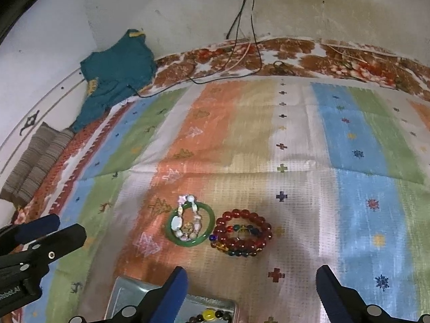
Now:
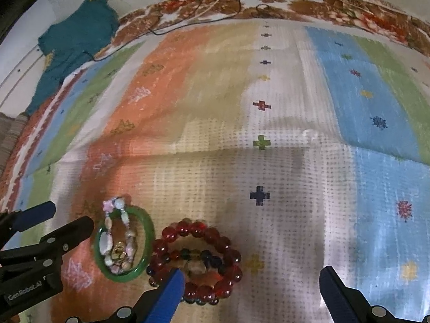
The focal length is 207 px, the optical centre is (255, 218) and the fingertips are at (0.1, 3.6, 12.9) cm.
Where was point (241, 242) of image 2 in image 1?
[271, 220]
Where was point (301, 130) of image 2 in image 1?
[305, 160]
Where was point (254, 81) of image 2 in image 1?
[276, 129]
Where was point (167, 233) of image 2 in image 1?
[225, 215]
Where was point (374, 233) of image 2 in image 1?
[350, 216]
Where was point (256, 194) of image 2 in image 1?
[279, 196]
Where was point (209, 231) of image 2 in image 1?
[252, 214]
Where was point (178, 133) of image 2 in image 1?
[229, 161]
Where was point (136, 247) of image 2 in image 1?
[201, 225]
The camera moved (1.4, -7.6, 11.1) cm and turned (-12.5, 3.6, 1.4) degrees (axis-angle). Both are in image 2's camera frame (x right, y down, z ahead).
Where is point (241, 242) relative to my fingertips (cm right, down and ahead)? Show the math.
Match in image 1: (271, 220)
Lens distortion: small
Without the rotation = (271, 220) rotated by (12.5, -3.6, -1.4) degrees = (258, 174)
Disparity in y = 174 - 242 = -68 px
Pixels from centre = 174 - 218 = -44 px
Depth = (focal length * move down - pixels from centre * move ahead) / disparity = (207 * (-7.6) - (-44) * 11.1) / (-68) = (-1573.2 - (-488.4)) / (-68) = -1084.8 / (-68) = 16.0 cm
Right of the camera = (x - centre x) * depth / focal length = (241 - 255) * 16.0 / 207 = -1.1 cm
Down from the camera = (y - centre y) * depth / focal length = (242 - 218) * 16.0 / 207 = 1.9 cm
Offset = (right, down, depth) - fingertips = (-1.1, 1.9, 16.0) - (0.1, 3.6, 12.9) = (-1.2, -1.7, 3.1) cm
Between the fingers? no
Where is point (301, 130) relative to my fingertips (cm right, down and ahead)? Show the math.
Match in image 1: (305, 160)
Lens distortion: too large to triangulate
Depth ~ 18.5 cm
Right of the camera ~ 4.5 cm
Down from the camera ~ -8.6 cm
Offset = (right, down, depth) - fingertips = (4.5, -8.6, 18.5) - (0.1, 3.6, 12.9) = (4.4, -12.2, 5.6) cm
Between the fingers? no
